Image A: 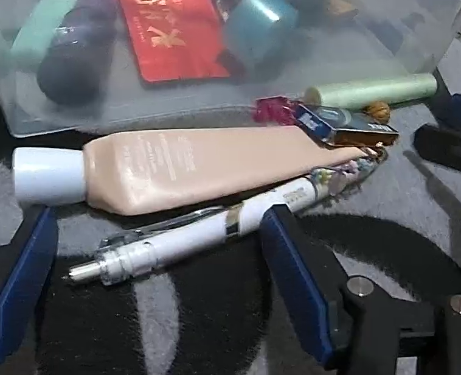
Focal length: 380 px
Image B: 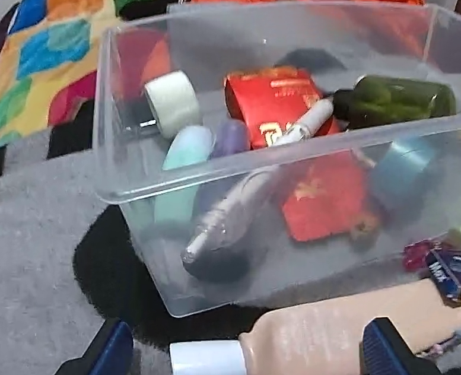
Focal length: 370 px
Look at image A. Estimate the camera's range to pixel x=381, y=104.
about 18.7 cm

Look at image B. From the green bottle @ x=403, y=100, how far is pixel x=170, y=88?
about 12.9 cm

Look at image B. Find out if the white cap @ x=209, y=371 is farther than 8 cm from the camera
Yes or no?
yes

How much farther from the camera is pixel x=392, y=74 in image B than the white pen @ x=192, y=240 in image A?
15.0 cm

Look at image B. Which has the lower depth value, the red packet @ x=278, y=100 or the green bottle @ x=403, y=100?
the green bottle

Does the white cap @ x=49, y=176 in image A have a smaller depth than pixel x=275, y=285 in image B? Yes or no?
yes

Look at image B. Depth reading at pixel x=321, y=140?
about 9.7 cm

